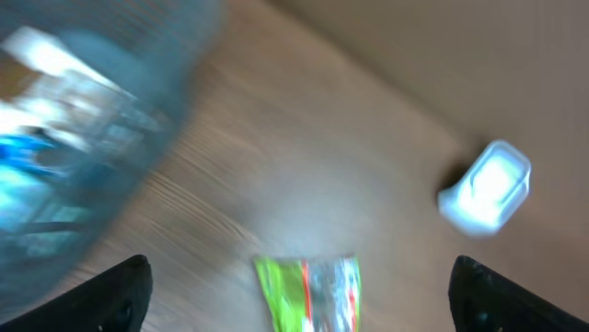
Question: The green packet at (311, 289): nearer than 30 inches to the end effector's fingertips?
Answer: Yes

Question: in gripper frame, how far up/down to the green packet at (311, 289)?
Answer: Down: 12.0 inches

